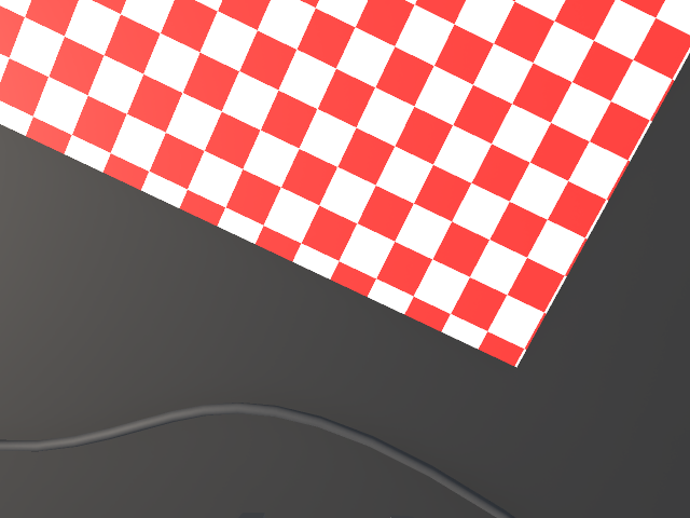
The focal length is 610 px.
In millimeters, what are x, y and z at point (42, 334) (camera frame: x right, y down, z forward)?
(-105, 26, 207)

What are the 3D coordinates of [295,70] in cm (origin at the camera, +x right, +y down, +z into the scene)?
(-1.6, -6.0, 19.5)

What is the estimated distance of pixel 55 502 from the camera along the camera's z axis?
21.6 centimetres

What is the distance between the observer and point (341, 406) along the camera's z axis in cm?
21.5

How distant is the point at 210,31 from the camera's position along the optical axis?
192mm

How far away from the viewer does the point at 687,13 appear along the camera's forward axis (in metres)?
0.198

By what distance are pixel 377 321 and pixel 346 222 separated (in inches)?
1.40

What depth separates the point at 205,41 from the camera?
193 millimetres

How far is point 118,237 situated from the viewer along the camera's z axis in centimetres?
20.3

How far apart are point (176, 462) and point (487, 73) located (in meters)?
0.169

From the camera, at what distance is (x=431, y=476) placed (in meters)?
0.213

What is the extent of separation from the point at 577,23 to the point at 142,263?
0.160 metres

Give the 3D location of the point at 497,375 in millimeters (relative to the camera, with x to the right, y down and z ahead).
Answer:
(52, 40, 215)

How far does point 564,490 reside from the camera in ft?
0.729

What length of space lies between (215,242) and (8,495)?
121mm

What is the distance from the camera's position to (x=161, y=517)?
8.59 inches

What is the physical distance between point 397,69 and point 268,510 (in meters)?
0.159
